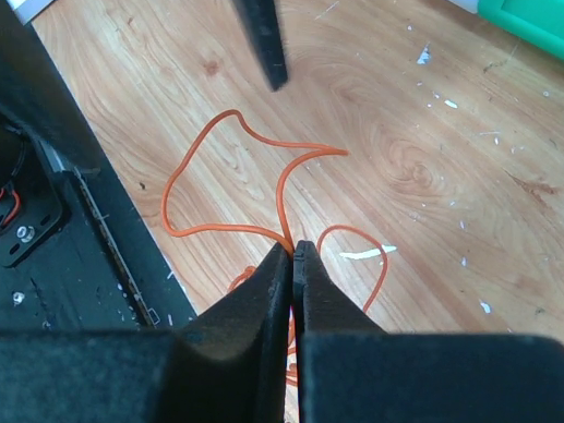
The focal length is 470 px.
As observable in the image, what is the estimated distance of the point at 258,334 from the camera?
0.076 metres

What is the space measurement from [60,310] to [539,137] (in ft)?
1.146

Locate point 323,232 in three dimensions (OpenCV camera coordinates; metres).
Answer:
(0.027, 0.013, 0.294)

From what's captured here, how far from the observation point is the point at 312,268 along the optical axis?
0.115m

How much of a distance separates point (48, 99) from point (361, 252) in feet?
0.646

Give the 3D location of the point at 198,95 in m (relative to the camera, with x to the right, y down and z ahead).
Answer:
(-0.067, -0.094, 0.382)

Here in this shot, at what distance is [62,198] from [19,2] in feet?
0.874

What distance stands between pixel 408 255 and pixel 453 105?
9.9 cm

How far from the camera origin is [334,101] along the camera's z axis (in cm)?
32.3

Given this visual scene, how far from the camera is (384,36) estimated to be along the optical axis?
0.322m

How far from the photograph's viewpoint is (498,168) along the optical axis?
259 millimetres

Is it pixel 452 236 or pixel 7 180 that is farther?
pixel 7 180

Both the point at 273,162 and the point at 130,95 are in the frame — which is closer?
the point at 273,162

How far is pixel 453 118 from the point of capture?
0.280m

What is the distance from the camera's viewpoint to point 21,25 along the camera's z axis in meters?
0.129

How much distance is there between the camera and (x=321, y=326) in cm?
8.0

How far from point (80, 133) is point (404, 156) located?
0.667ft

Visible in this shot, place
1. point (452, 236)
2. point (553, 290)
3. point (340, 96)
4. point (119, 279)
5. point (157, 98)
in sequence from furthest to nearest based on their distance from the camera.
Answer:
point (157, 98), point (119, 279), point (340, 96), point (452, 236), point (553, 290)

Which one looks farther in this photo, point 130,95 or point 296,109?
point 130,95

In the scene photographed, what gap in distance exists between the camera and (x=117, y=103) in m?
0.423

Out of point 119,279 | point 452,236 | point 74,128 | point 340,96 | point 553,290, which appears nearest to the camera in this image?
point 74,128

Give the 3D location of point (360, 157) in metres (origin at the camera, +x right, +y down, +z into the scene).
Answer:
(0.051, -0.035, 0.300)

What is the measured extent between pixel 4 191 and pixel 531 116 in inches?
16.49
